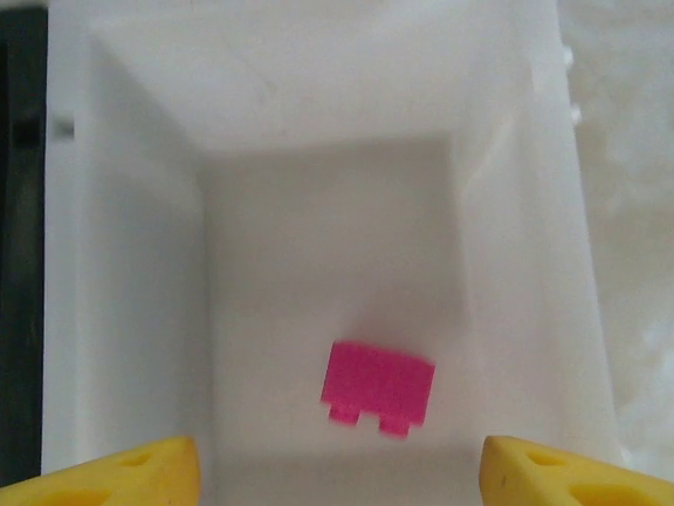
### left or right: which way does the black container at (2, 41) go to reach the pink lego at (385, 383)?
right

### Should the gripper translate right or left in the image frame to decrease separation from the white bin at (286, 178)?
left

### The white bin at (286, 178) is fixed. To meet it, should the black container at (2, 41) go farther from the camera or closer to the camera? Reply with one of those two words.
farther

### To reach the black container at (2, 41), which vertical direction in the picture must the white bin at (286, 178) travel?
up

